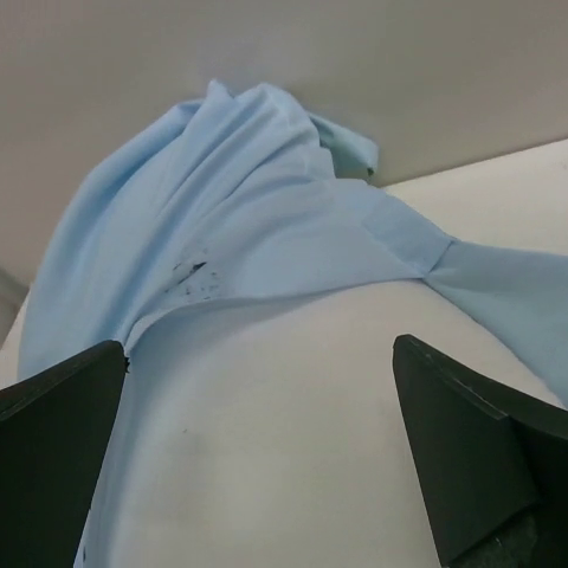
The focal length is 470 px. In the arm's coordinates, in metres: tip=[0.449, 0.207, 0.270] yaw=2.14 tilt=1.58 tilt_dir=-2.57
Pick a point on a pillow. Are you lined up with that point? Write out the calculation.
Pillow: pixel (284, 414)
Where the gripper would land if it went straight down: (427, 517)
Gap right in the image ≈ -0.097 m
Gap up in the image ≈ 0.089 m
Image right, in the arm's axes = (cos(yaw), sin(yaw)) = (cos(2.14), sin(2.14)) = (-0.539, 0.842)
Image up, in the arm's axes = (-sin(yaw), cos(yaw)) = (-0.842, -0.539)
Move = gap right × image right + gap up × image up = -0.097 × (-0.539, 0.842) + 0.089 × (-0.842, -0.539) = (-0.023, -0.130) m
Goal = tip + move = (0.449, 0.207) + (-0.023, -0.130) = (0.426, 0.077) m
Length of the move = √((-0.023)² + (-0.130)²) = 0.132 m
Lined up (within 0.02 m)? 0.132 ≥ 0.02, so no
